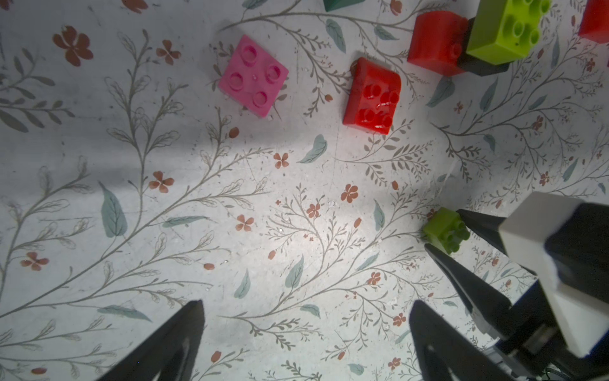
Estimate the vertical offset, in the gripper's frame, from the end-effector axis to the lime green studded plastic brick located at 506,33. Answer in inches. It's 4in up in the gripper's frame.
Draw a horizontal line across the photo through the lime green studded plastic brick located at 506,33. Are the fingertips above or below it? In the photo, the fingertips are below the lime green studded plastic brick located at 506,33.
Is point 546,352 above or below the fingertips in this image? Point 546,352 appears below the fingertips in the image.
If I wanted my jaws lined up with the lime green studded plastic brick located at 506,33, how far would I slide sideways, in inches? That's 5in right.
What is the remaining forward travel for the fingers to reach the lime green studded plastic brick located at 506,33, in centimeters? About 9cm along the axis.
